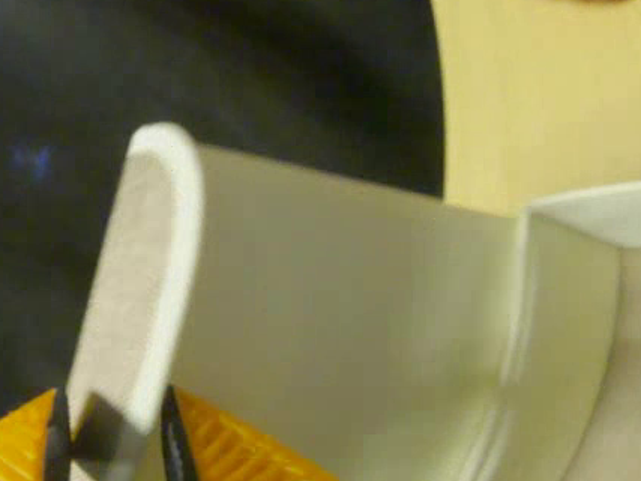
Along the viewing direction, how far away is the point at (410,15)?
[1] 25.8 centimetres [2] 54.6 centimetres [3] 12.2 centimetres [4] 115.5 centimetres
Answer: [2]
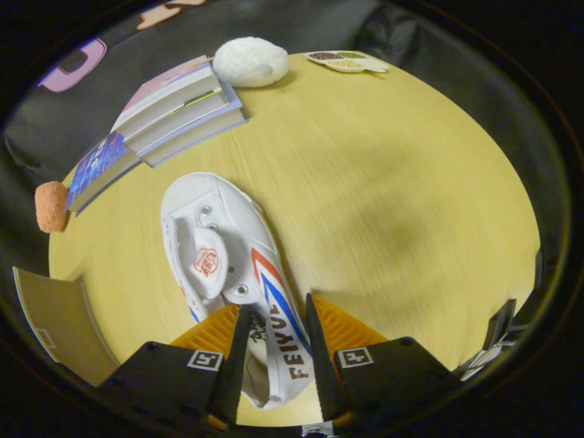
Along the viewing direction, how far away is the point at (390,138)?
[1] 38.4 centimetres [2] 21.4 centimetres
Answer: [2]
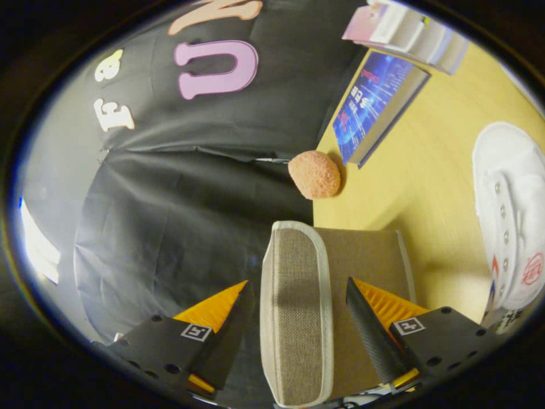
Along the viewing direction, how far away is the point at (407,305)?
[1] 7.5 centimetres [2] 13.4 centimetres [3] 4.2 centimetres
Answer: [1]
